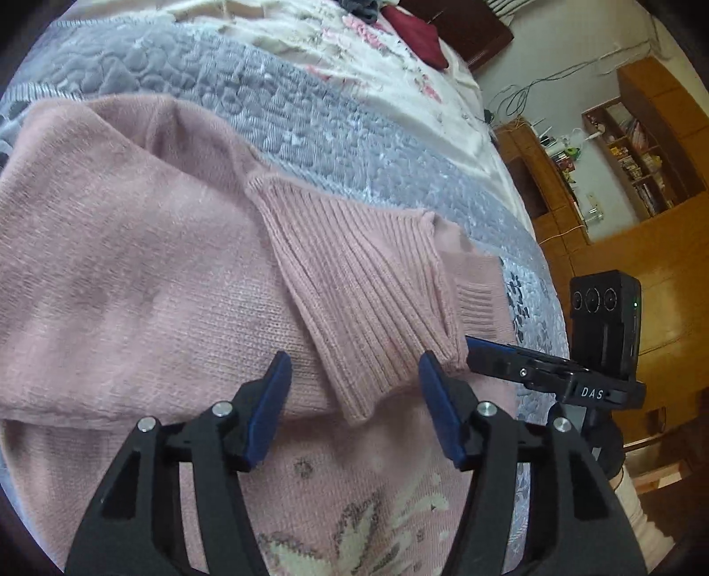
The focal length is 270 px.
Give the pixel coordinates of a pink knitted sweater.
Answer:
(111, 265)

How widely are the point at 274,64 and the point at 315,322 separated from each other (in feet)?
0.89

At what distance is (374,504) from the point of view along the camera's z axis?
13.1 cm

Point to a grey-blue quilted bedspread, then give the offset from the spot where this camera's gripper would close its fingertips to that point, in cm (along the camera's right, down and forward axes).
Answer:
[248, 102], offset (-9.3, -19.9, 5.1)

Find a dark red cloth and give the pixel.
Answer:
(416, 35)

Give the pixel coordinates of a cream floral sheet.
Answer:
(354, 48)

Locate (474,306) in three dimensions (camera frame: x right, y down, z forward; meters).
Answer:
(0.131, 0.017, 0.280)

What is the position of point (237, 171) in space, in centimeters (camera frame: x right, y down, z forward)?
(-7.3, -7.4, 14.6)

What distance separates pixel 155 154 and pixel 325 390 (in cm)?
16.6

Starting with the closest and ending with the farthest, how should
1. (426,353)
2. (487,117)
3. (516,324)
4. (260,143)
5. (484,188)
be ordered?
(426,353), (260,143), (516,324), (484,188), (487,117)

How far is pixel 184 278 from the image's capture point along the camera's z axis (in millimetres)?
113

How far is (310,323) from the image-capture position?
0.439 feet

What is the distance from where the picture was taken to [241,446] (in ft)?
0.21

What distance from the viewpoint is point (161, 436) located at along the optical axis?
0.06 m

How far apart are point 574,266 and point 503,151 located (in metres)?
1.09

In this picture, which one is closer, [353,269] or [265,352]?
[265,352]

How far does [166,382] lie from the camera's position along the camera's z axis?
9.0 centimetres

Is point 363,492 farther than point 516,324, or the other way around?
point 516,324

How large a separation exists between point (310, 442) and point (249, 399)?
60 millimetres

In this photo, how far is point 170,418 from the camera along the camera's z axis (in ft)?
0.28

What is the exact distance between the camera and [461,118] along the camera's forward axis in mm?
651
